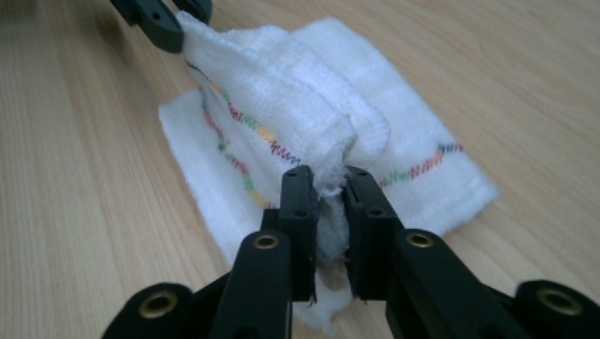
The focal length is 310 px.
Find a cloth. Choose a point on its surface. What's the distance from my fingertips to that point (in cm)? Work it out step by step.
Where the fingertips would meet: at (323, 193), depth: about 11.2 cm
Cloth: at (303, 100), depth: about 10.1 cm
Ahead = object depth - fingertip depth = 10.1 - 11.2 = -1.1 cm
Right of the fingertips: about -0.7 cm
Down from the fingertips: about -3.1 cm
Straight-line distance = sqrt(ahead^2 + right^2 + down^2) = sqrt((-1.1)^2 + (-0.7)^2 + (-3.1)^2) = 3.4 cm
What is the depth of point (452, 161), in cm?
13.9
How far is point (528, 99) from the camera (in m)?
0.193
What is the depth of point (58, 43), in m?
0.229
